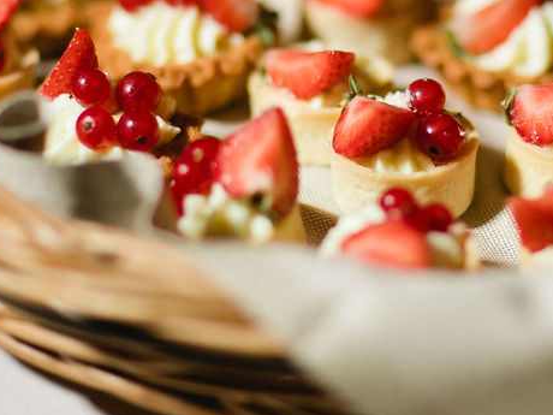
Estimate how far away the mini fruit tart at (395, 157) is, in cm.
59.0
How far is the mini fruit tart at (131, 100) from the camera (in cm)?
58.4
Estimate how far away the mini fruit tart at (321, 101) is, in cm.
61.6
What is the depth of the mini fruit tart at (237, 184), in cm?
55.4
